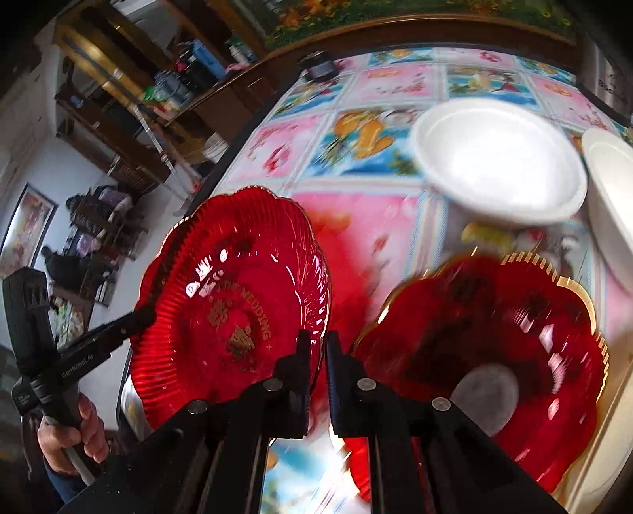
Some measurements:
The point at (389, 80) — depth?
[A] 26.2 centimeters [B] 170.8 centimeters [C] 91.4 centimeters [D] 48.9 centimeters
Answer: A
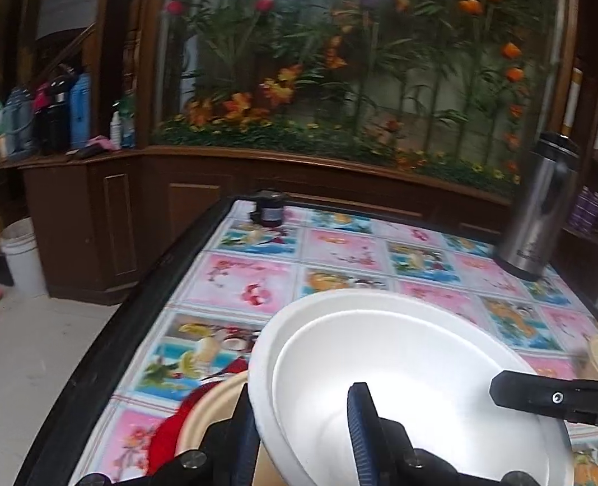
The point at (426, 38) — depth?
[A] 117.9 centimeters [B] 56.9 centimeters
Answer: A
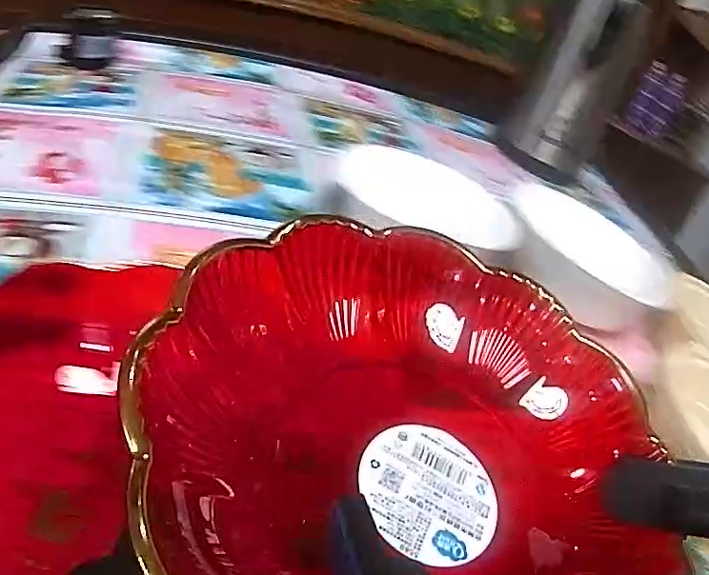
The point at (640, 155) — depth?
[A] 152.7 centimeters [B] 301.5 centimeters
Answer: A
